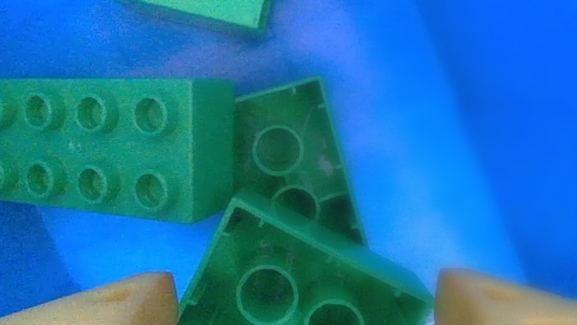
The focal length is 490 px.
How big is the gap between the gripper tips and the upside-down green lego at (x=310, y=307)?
0.4 in
